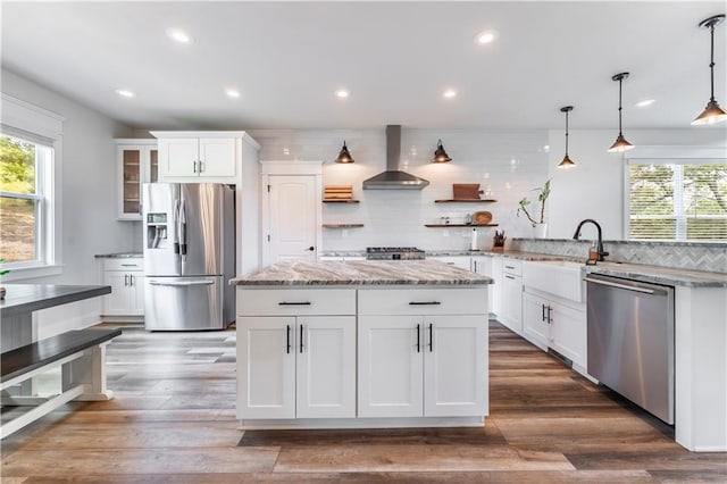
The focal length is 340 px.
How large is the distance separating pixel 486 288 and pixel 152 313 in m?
3.83

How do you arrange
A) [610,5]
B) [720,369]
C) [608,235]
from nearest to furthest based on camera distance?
1. [720,369]
2. [610,5]
3. [608,235]

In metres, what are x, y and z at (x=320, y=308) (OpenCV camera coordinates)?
(-0.24, 0.37, 1.93)

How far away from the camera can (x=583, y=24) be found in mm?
2439

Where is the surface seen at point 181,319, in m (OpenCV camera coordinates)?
(-2.14, 0.91, 4.04)

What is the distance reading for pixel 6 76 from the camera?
3.21m

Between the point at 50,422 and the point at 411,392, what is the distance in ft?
7.19

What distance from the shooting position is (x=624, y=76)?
10.7 feet

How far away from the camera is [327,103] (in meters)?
3.99

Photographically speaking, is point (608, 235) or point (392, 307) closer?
point (392, 307)

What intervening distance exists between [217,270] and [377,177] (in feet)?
7.76

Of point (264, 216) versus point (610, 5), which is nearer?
point (610, 5)

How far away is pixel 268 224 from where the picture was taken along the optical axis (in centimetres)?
507

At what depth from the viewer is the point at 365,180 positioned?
16.7ft

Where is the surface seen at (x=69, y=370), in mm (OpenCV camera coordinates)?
(-1974, 867, 2311)

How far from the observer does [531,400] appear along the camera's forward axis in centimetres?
235

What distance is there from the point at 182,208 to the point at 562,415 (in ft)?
13.5

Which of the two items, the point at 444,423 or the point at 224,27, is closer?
the point at 444,423

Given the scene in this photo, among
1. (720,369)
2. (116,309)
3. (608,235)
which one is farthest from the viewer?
(608,235)

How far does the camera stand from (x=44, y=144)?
363 centimetres

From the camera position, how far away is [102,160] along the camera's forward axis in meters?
4.45

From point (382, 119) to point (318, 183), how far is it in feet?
4.21

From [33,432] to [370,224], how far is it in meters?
3.99
